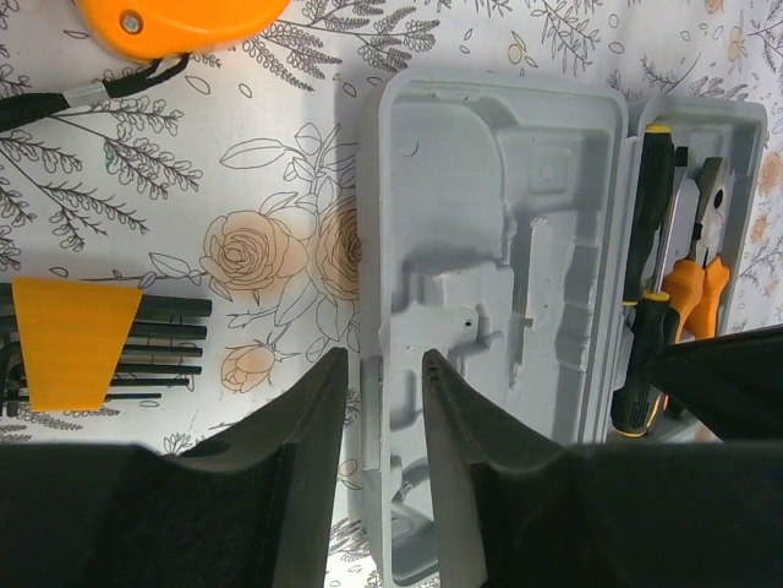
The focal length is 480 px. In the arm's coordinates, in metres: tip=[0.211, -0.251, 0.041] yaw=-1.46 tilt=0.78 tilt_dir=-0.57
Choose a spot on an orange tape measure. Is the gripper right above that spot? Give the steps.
Orange tape measure: at (142, 30)
Where the gripper would land: (336, 328)
Error right in the image ≈ -0.054 m
Error up in the image ≈ 0.090 m
Image right, in the arm's axes = (cos(yaw), sin(yaw)) = (cos(-1.46), sin(-1.46)) = (0.111, -0.994)
Image up, in the arm's axes = (-sin(yaw), cos(yaw)) = (0.994, 0.111)
Move = error right * image right + error up * image up = -0.054 * (0.111, -0.994) + 0.090 * (0.994, 0.111) = (0.083, 0.064) m
Target = tip + move = (0.211, -0.251) + (0.083, 0.064) = (0.294, -0.187) m
Length of the move = sqrt(0.083^2 + 0.064^2) = 0.105 m
Lined up (within 0.02 m)? 0.105 >= 0.02, so no
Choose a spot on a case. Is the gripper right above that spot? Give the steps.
Case: at (496, 183)
Where the gripper would land: (336, 328)
Error right in the image ≈ 0.068 m
Error up in the image ≈ 0.052 m
Image right, in the arm's axes = (cos(yaw), sin(yaw)) = (cos(-1.46), sin(-1.46)) = (0.111, -0.994)
Image up, in the arm's axes = (-sin(yaw), cos(yaw)) = (0.994, 0.111)
Move = error right * image right + error up * image up = 0.068 * (0.111, -0.994) + 0.052 * (0.994, 0.111) = (0.059, -0.062) m
Target = tip + move = (0.211, -0.251) + (0.059, -0.062) = (0.270, -0.313) m
Length of the move = sqrt(0.059^2 + (-0.062)^2) = 0.086 m
Lined up (within 0.02 m)? 0.086 >= 0.02, so no
